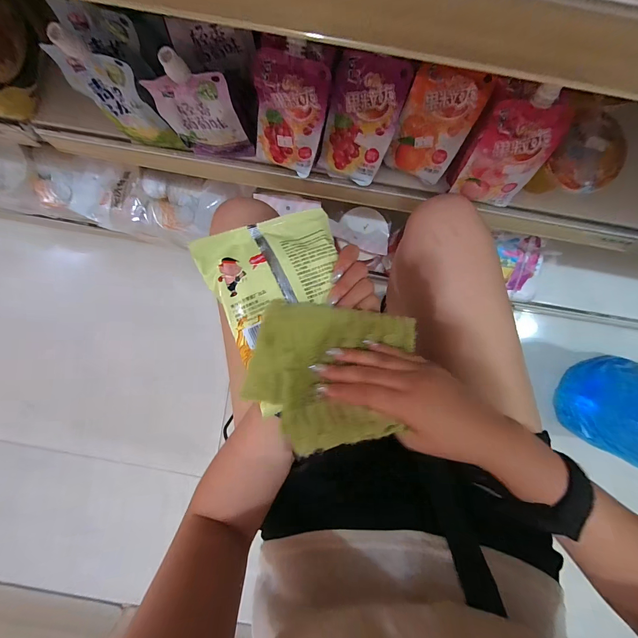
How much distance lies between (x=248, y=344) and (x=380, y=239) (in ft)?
1.18

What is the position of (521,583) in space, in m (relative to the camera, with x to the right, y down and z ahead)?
(0.189, 0.246, 0.293)

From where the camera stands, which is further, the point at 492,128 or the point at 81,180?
the point at 81,180

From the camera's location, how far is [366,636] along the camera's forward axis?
20.6 cm

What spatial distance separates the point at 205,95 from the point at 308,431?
33.9 cm

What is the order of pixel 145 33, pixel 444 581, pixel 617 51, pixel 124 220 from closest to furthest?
1. pixel 617 51
2. pixel 444 581
3. pixel 145 33
4. pixel 124 220

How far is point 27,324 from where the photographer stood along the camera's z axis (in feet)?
3.49

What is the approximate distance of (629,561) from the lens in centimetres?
26.6

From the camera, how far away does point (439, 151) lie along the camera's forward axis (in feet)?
1.24

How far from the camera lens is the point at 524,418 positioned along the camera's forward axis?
0.35 meters

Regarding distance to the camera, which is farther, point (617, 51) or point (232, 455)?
point (232, 455)

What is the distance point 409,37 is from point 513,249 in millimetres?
608

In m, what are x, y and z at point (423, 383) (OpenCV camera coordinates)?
(0.085, 0.052, 0.256)

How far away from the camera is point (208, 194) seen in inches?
23.05

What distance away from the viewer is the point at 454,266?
0.36 metres

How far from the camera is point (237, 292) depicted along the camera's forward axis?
29.0 centimetres

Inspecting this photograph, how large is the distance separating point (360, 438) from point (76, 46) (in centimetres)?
41.6

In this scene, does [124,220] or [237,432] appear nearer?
[237,432]

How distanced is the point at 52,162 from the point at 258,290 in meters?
0.61

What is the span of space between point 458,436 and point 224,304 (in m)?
0.23

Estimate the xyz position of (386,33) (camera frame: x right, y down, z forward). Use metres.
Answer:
(0.035, -0.149, 0.164)

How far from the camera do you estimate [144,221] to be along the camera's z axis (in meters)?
0.58

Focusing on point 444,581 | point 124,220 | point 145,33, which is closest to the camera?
point 444,581
